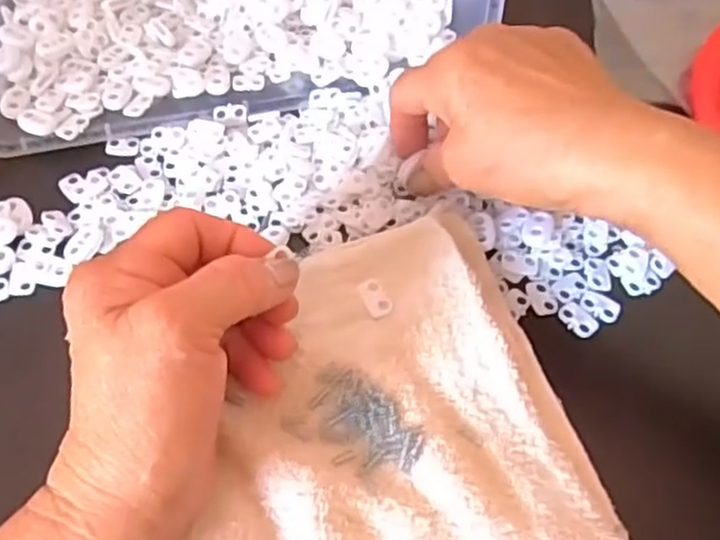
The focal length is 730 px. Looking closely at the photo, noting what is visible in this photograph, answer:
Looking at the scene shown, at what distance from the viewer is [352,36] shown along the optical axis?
0.431m

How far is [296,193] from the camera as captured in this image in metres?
0.382

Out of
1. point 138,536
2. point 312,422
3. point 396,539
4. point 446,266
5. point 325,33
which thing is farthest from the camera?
point 325,33

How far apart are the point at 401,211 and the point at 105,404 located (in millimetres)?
195

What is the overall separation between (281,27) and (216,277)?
23.8 centimetres

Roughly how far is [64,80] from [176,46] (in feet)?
0.221

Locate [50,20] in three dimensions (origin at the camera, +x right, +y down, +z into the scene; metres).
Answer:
(-0.183, -0.148, 0.419)

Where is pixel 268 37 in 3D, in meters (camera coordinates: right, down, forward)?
(-0.055, -0.139, 0.431)

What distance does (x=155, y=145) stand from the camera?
394 millimetres

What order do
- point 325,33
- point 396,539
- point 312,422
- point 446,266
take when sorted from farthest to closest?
point 325,33
point 446,266
point 312,422
point 396,539

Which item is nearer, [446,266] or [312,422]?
[312,422]

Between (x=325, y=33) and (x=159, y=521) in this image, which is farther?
(x=325, y=33)

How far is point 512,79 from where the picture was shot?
0.301 m

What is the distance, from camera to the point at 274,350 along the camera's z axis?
0.306m

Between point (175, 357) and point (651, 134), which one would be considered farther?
point (651, 134)

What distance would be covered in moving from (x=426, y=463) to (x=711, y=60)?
0.305 metres

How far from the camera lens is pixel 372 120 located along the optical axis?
40.9 cm

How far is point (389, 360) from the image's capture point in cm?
32.5

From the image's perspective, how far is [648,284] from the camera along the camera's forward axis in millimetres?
373

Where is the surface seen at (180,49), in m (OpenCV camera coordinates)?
(-0.105, -0.129, 0.419)

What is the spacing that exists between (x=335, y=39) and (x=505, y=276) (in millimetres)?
175

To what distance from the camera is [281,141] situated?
0.400 metres

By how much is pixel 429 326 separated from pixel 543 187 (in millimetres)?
82
